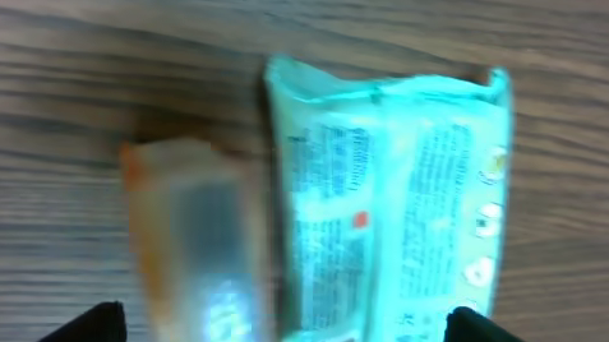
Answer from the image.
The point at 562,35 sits 157 mm from the camera.
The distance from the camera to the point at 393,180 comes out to 128 mm.
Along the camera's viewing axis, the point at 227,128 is 135 mm out.
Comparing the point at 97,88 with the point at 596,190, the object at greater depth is the point at 596,190.
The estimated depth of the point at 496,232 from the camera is 140 mm.
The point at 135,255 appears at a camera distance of 138 mm.
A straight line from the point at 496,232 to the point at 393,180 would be 42 mm long.
